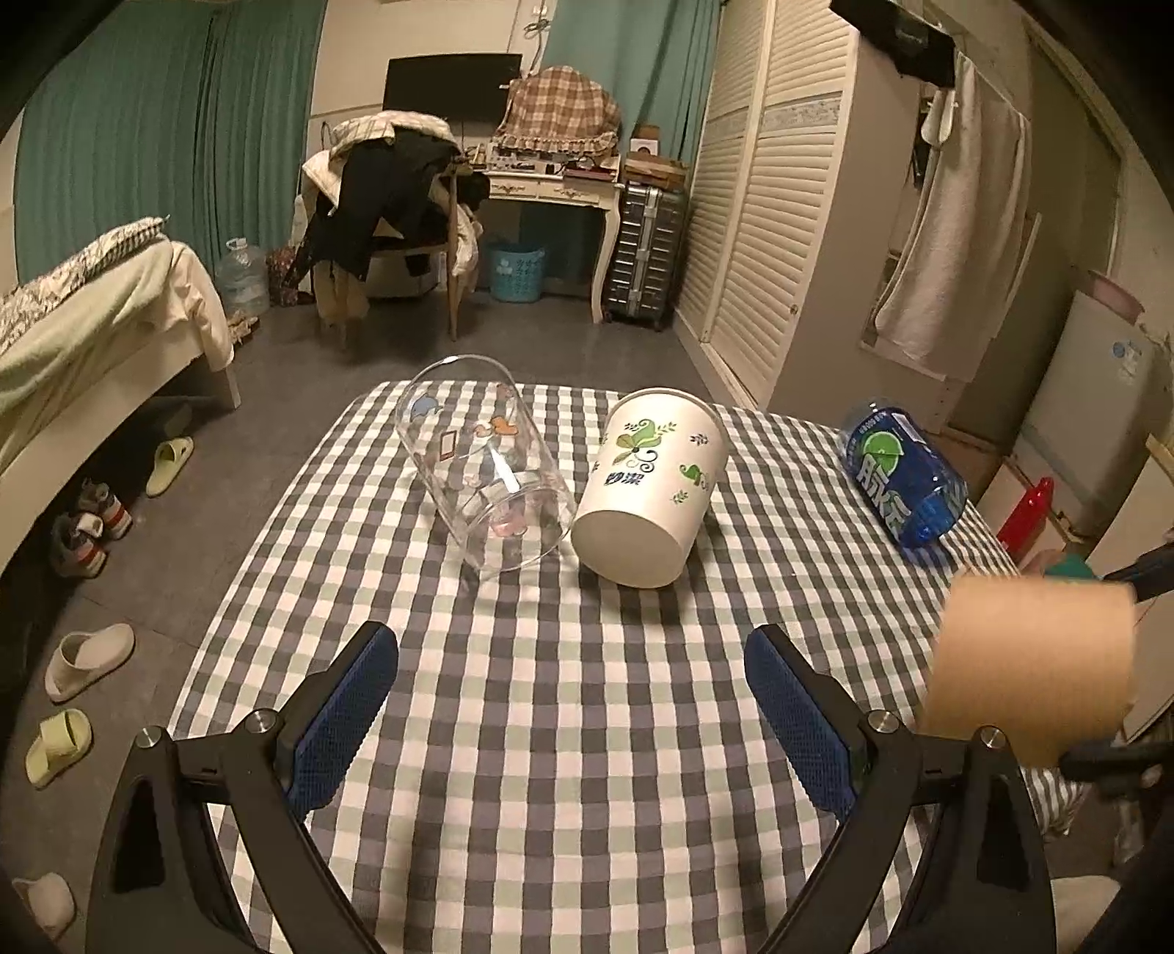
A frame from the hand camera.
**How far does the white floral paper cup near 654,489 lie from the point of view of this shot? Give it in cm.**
18.5

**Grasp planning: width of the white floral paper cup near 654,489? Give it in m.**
0.056

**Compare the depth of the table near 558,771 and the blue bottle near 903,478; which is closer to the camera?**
table

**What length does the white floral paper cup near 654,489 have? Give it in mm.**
100

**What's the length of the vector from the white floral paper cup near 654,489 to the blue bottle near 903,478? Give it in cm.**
20.0

